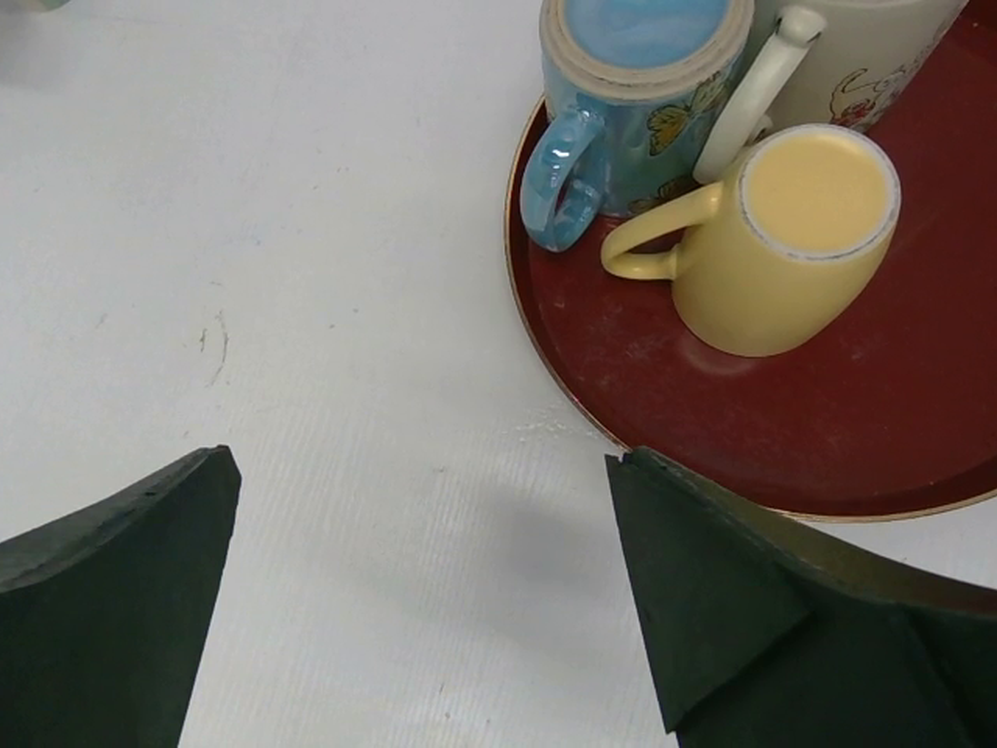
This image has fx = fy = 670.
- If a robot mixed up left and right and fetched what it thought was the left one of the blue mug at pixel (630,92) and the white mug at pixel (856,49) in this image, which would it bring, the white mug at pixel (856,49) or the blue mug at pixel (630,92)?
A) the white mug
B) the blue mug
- A) the white mug
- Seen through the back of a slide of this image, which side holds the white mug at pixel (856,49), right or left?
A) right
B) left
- B) left
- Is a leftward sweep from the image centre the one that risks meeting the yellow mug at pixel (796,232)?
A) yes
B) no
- B) no
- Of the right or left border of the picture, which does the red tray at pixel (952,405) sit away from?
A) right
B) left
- B) left
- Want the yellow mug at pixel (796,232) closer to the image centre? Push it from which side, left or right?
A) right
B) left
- A) right
